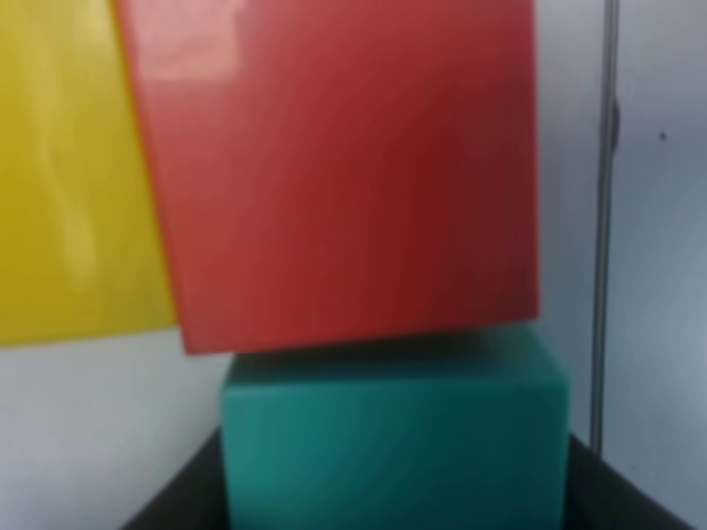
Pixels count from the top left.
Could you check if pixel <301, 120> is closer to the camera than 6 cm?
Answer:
no
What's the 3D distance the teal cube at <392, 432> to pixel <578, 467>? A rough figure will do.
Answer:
4 cm or so.
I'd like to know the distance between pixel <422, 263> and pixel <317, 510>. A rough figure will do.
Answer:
~4 cm
